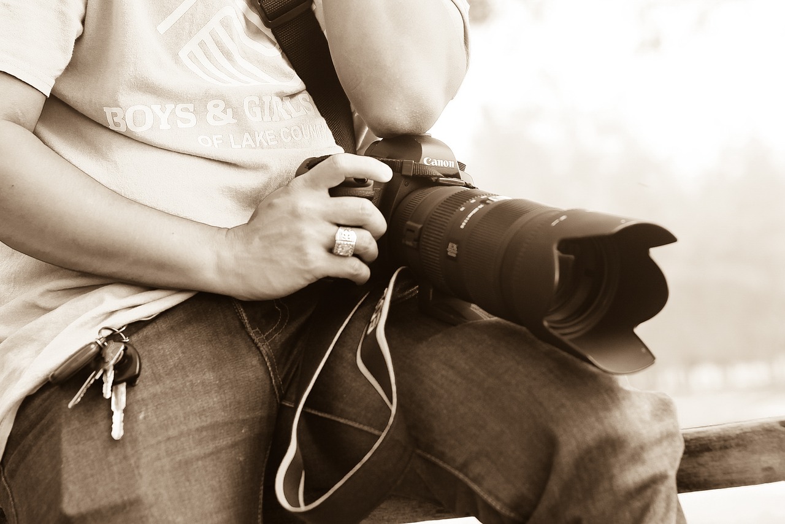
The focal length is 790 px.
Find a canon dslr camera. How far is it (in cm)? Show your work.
Position in the image: (517, 255)
Edge pixels: (350, 180), (649, 316)
Size in pixels = √((649 - 350)² + (316 - 180)²) = 328 px
True size ≈ 23.7 cm
Distance = focal length × true size / size in pixels = 790 × 23.7 / 328 = 57.1 cm
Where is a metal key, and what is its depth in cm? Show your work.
Position in the image: (121, 385)
Edge pixels: (113, 437), (131, 345)
Size in pixels = √((131 - 113)² + (437 - 345)²) = 94 px
True size ≈ 7.4 cm
Distance = focal length × true size / size in pixels = 790 × 7.4 / 94 = 62.2 cm
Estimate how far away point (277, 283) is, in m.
0.657
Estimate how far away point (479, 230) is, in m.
0.580
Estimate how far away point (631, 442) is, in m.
0.540
